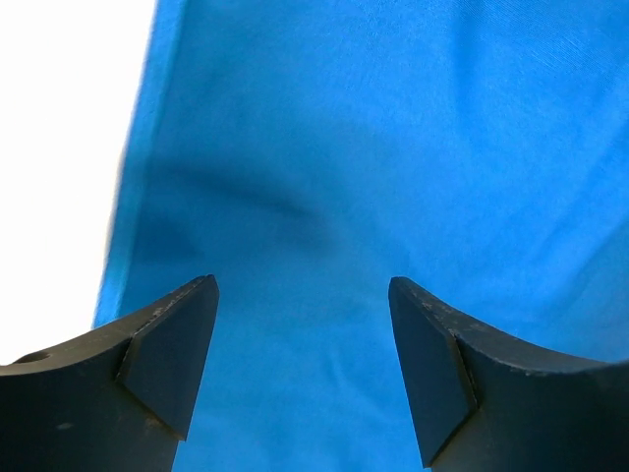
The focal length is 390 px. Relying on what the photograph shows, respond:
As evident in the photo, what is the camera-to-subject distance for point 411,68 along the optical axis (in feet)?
0.517

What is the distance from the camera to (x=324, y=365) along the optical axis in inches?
8.52

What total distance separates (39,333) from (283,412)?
13.1cm

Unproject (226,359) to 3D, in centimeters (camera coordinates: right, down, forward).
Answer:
(-4.5, 5.9, 19.2)

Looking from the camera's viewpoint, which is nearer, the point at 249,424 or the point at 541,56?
the point at 541,56

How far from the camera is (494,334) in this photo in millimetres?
87

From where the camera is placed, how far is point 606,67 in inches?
7.50

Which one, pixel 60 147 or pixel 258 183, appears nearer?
pixel 60 147

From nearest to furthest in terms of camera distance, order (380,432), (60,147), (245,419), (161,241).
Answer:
(60,147) → (161,241) → (245,419) → (380,432)

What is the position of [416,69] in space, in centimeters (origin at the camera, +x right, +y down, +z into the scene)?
(4.1, -7.1, 15.9)

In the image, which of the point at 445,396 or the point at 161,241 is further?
the point at 161,241

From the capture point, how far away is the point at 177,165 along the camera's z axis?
0.471 feet

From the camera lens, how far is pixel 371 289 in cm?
20.3

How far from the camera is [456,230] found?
0.672 ft

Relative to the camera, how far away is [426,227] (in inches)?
7.76

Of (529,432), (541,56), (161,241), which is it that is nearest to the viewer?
(529,432)

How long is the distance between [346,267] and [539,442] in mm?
134

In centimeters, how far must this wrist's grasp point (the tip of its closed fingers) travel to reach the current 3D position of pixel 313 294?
4.4

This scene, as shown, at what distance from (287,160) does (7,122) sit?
0.094 meters

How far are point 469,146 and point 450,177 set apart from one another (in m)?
0.017

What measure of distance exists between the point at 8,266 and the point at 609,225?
32.1cm

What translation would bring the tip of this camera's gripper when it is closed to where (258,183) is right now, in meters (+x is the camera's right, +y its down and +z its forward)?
(-0.018, -0.040, 0.008)

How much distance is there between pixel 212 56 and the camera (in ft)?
0.433

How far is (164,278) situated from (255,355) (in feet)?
0.210

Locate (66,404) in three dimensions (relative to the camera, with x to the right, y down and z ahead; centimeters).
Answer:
(-4.4, 2.9, 6.7)

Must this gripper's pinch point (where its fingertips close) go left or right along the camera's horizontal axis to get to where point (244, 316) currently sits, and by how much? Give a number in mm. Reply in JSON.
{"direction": "left", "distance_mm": 29}

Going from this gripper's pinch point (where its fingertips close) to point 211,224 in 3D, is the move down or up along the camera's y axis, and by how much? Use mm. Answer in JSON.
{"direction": "up", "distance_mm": 23}
